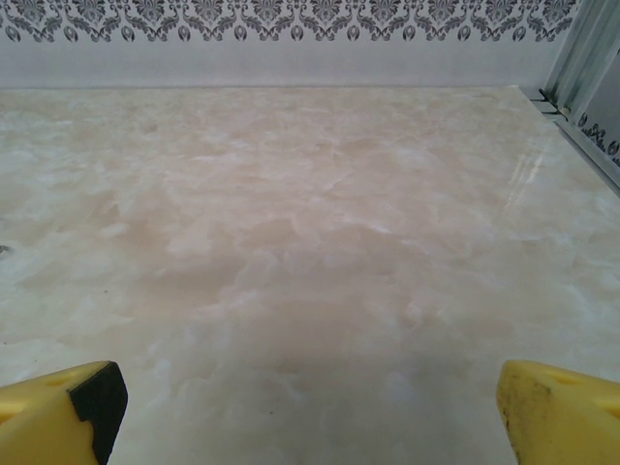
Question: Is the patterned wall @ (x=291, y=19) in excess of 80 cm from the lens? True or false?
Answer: False

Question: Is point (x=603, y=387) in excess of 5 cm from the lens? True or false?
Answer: True

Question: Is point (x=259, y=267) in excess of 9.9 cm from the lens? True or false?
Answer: True

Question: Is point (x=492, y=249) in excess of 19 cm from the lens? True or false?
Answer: True

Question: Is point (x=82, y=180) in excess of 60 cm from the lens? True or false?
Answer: False

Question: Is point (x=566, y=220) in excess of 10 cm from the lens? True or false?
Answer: True

